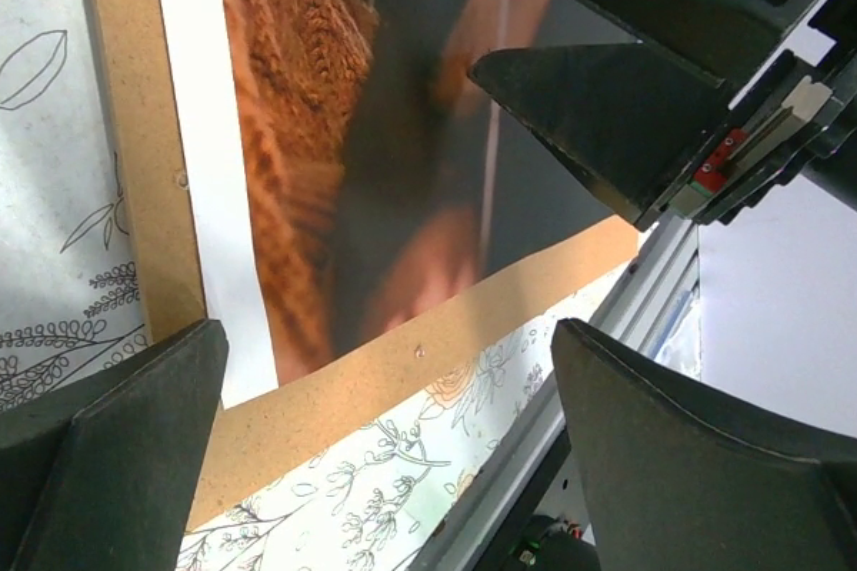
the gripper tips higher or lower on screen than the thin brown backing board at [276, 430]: Higher
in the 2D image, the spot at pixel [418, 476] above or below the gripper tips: Below
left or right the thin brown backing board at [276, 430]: Left
